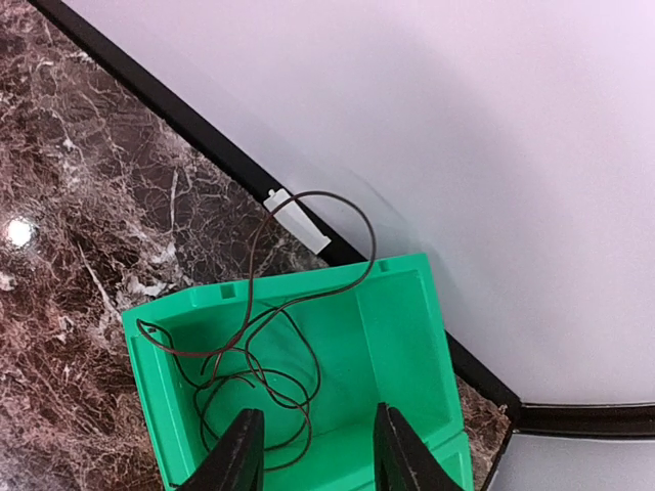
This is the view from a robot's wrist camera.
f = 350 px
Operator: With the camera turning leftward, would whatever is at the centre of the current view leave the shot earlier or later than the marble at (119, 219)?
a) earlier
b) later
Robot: a)
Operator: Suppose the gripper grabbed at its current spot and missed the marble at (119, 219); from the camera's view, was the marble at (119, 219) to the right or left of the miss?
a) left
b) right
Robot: a)
